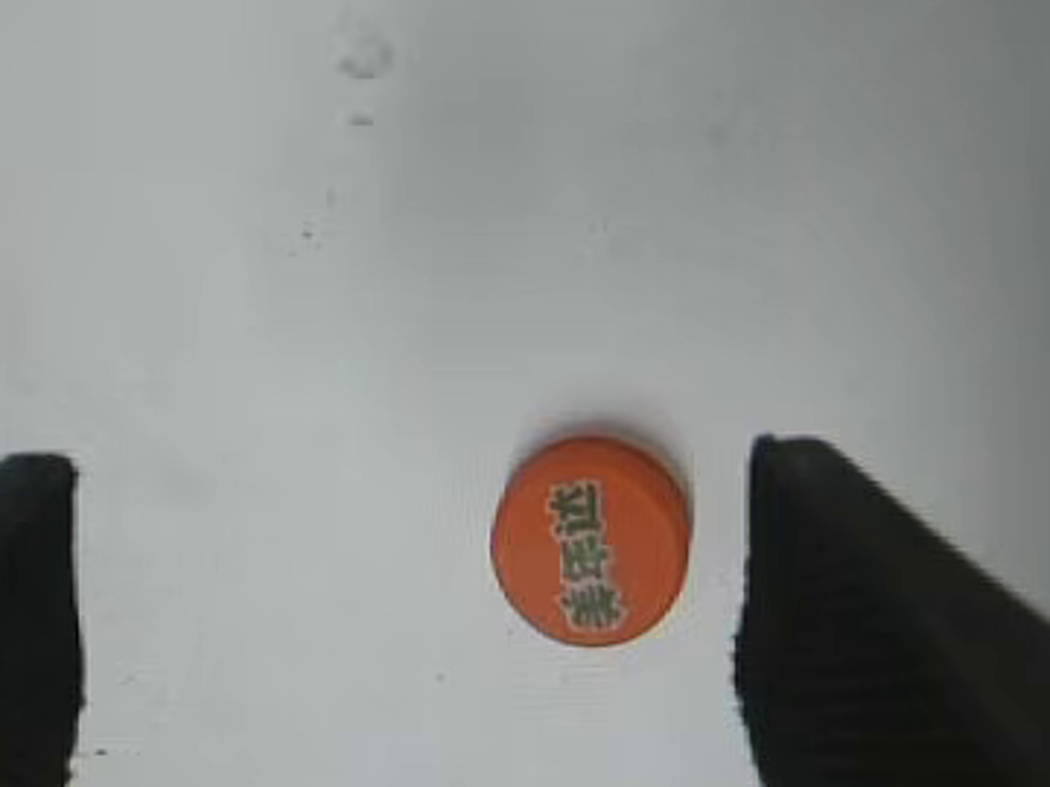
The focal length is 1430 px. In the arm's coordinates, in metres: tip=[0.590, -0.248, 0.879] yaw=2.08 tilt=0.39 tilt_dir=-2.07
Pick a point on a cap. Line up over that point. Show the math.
Cap: at (590, 537)
Spot straight below the gripper: (536, 364)
Offset right in the picture ≈ 0.009 m
Offset up in the picture ≈ -0.022 m
Picture right, in the arm's axes = (cos(yaw), sin(yaw)) = (cos(2.08), sin(2.08)) = (-0.487, 0.873)
Picture up, in the arm's axes = (-sin(yaw), cos(yaw)) = (-0.873, -0.487)
Move = offset right × picture right + offset up × picture up = 0.009 × (-0.487, 0.873) + (-0.022) × (-0.873, -0.487) = (0.015, 0.019) m
Target = tip + move = (0.590, -0.248) + (0.015, 0.019) = (0.605, -0.229) m
Distance to move = √(0.015² + 0.019²) = 0.024 m
Lined up already (within 0.02 m)? 0.024 ≥ 0.02, so no
